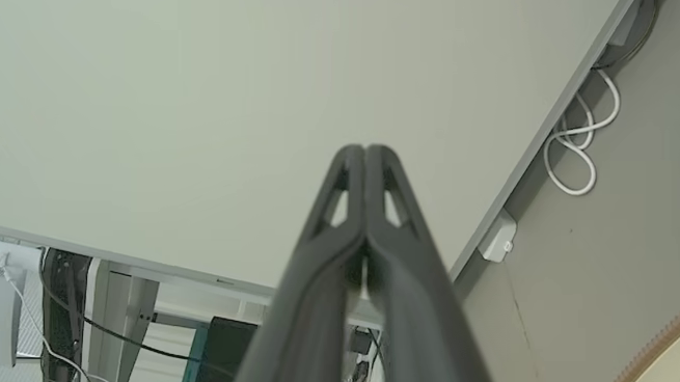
<question>Determine whether the spot at (21, 222) or the spot at (224, 346) is closer to the camera. Reply in plain English.</question>
<answer>The spot at (21, 222) is in front.</answer>
<question>Find which of the spot at (220, 2) and the spot at (49, 173) lies farther from the camera. Reply in plain English.</question>
<answer>The spot at (49, 173) is the more distant one.</answer>
<question>How far off is the spot at (400, 72) from whoever took this picture? Round it. Reply in plain English.</question>
<answer>Maybe 30 inches.</answer>
<question>Depth to the spot at (121, 23), please. Round it. Reply in plain English.</question>
<answer>The camera is 28 inches from the spot at (121, 23).</answer>
<question>What's the distance to the spot at (598, 323) from the camera position? Round it. Reply in plain English.</question>
<answer>28 inches or so.</answer>
